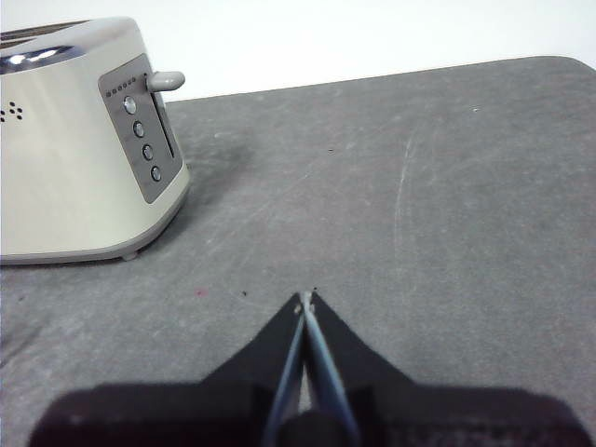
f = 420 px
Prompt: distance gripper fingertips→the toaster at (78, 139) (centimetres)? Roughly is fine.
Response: 27 centimetres

